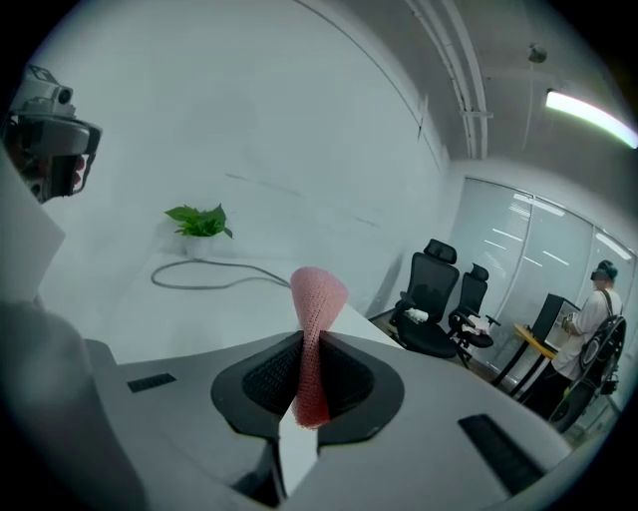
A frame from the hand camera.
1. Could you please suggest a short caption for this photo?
Gripper holding a cloth in an office
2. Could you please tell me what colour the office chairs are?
Black
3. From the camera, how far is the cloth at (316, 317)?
The cloth at (316, 317) sits about 10.5 centimetres away.
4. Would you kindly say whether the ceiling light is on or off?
It is on
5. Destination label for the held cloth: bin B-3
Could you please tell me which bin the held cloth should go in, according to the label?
The held cloth should go in bin B-3.
